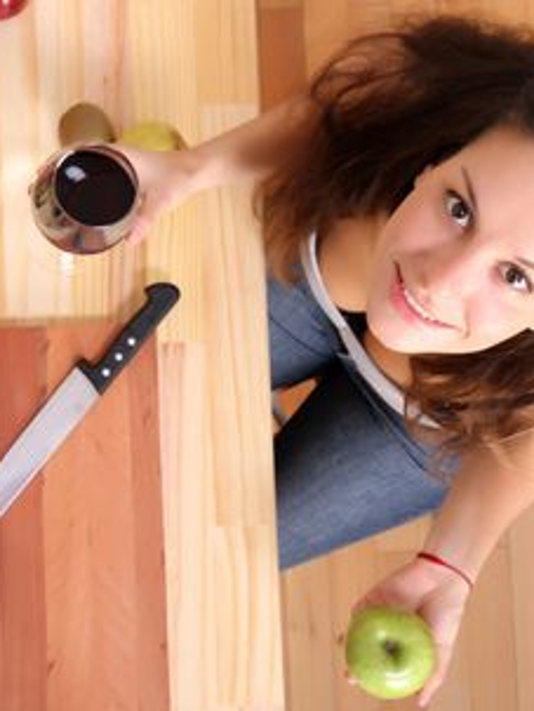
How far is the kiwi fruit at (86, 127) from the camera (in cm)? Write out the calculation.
Endpoints: (57, 128), (114, 128)
True size ≈ 4.7 cm
Apparent size = 114 − 57 = 57 px
Focal length ≈ 1090 px
Distance = focal length × true size / apparent size = 1090 × 4.7 / 57 = 89.9 cm
